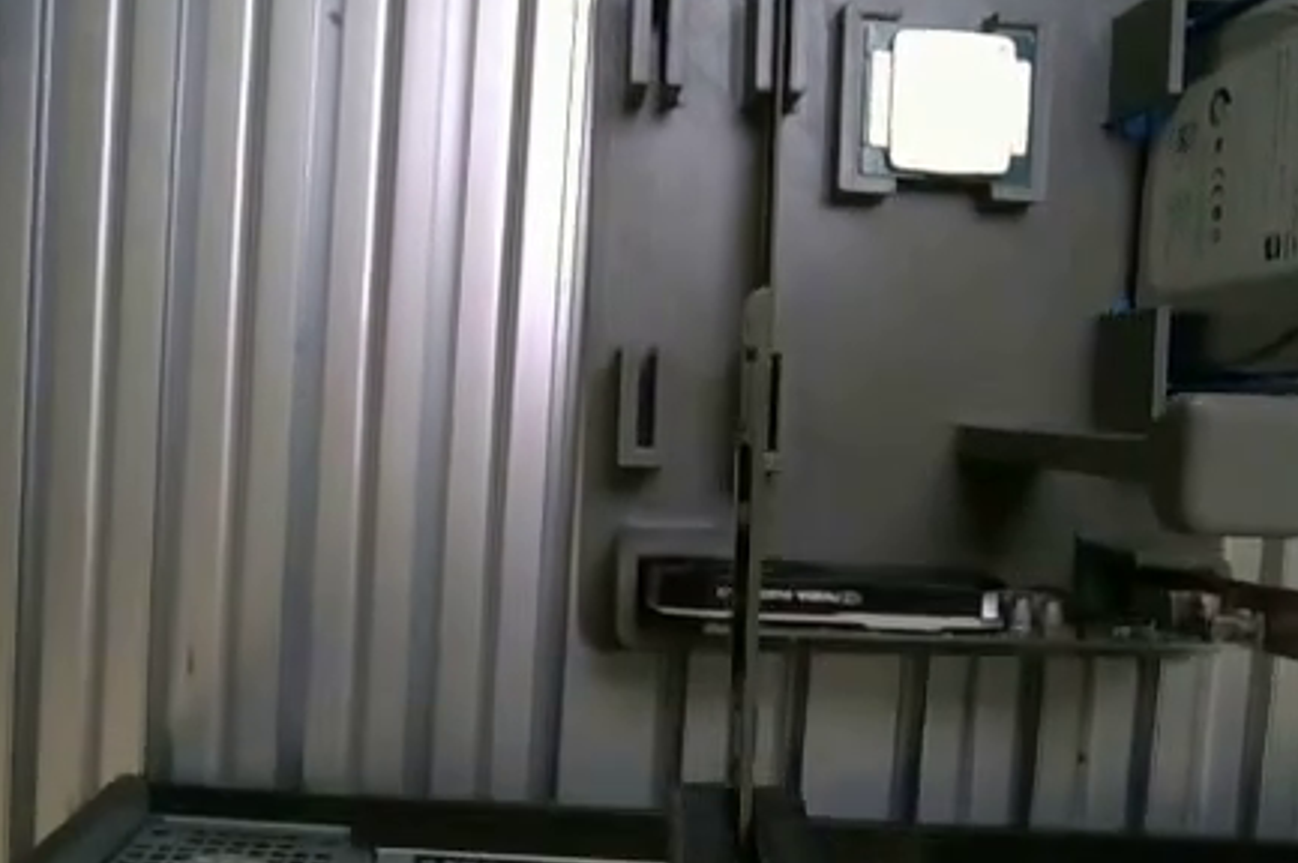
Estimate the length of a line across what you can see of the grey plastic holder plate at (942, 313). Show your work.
Physical size: about 16.8 cm
Opposite edges: (589, 295), (1119, 295)
Size in pixels = 1119 - 589 = 530 px
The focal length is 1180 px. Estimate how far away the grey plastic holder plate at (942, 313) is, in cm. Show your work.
Depth = focal length * physical size / size in pixels = 1180 * 16.8 / 530 = 37.4 cm
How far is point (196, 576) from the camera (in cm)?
36.1
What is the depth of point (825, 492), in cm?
36.8
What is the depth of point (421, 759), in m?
0.371
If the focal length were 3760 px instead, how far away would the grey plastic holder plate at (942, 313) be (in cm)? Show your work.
Depth = focal length * physical size / size in pixels = 3760 * 16.8 / 530 = 119.2 cm
